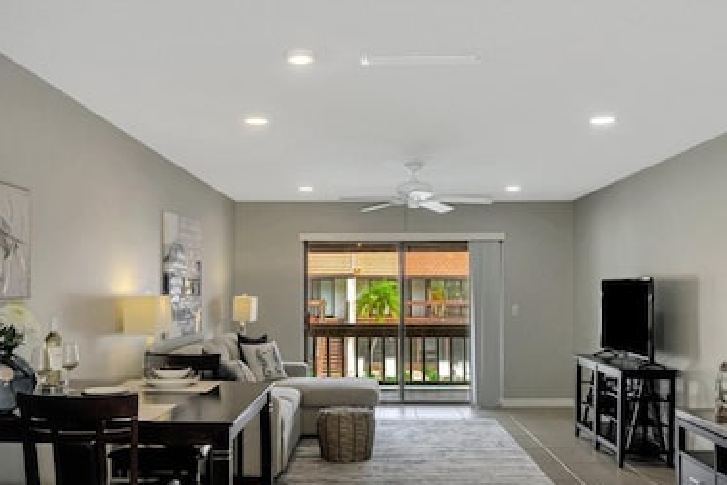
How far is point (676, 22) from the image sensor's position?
2864 millimetres

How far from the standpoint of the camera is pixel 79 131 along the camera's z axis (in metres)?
4.14

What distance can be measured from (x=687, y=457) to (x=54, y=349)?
135 inches

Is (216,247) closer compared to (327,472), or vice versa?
(327,472)

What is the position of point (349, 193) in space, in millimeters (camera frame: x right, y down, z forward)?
(-158, -524, 7720)

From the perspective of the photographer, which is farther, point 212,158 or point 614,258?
point 614,258

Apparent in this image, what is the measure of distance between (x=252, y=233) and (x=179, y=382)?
4827 mm

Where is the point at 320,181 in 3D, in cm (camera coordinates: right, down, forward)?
(-42, -58, 693)

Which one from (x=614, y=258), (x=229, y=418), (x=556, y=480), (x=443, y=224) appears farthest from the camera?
(x=443, y=224)

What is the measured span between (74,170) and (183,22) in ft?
5.22

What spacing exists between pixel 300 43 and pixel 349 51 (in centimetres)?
23

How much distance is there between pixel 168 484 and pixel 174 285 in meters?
2.95

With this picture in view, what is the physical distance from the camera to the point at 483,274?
8559mm

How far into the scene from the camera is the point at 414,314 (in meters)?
8.72

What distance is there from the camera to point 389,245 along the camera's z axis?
28.7 ft

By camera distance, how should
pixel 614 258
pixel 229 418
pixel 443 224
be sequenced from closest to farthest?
pixel 229 418 < pixel 614 258 < pixel 443 224

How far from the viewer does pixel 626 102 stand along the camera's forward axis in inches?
160

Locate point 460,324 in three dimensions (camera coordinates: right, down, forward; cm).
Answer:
(120, 102, 872)

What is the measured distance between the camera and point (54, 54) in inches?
129

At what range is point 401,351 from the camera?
341 inches

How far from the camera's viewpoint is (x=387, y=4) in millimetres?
2681

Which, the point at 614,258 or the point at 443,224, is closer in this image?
the point at 614,258

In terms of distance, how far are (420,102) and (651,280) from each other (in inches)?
111
